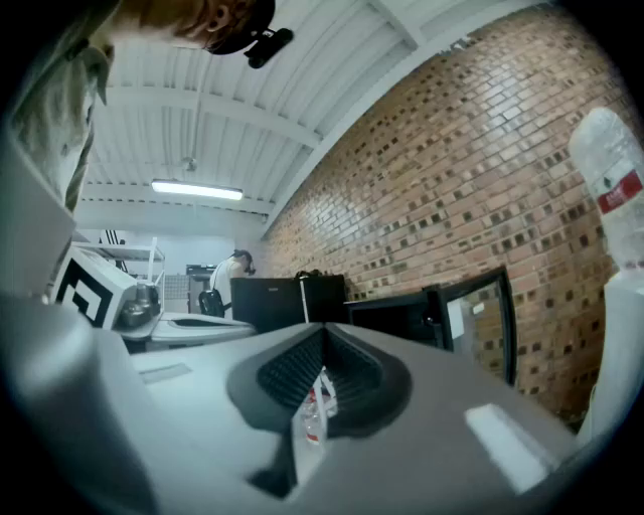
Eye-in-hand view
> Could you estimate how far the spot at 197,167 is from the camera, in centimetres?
The spot at 197,167 sits about 161.4 centimetres away.
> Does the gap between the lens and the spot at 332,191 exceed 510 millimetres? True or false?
True.
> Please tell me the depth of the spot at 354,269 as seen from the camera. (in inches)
Looks like 41.9 inches.
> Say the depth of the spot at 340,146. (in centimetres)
Close to 121.8 centimetres.
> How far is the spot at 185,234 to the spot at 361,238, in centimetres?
Close to 302.5 centimetres.
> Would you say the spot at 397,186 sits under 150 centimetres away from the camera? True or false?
True.
